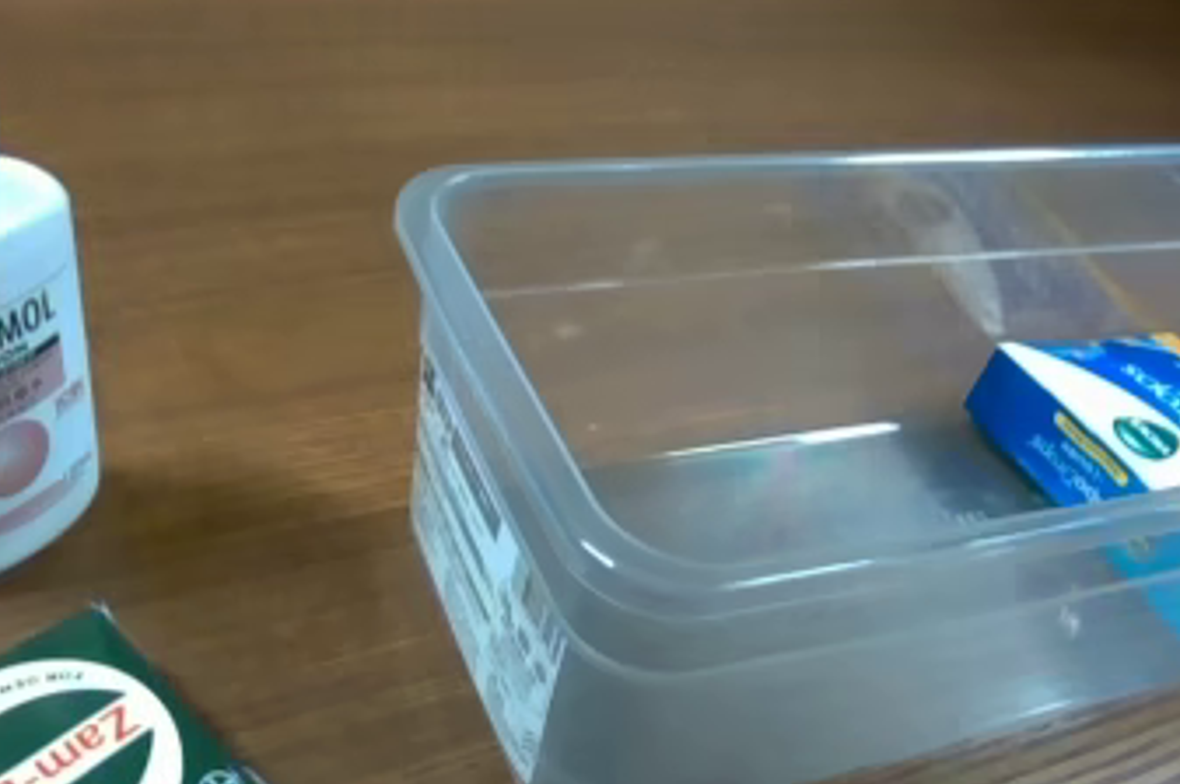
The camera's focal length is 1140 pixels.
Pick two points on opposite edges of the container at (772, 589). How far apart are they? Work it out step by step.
True size ≈ 15.5 cm
Edge pixels: (1006, 152), (1039, 718)
Size in the image = √((1039 - 1006)² + (718 - 152)²) = 567 px
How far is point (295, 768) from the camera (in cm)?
25.6
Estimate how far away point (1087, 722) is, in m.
0.30
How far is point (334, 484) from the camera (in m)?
0.32
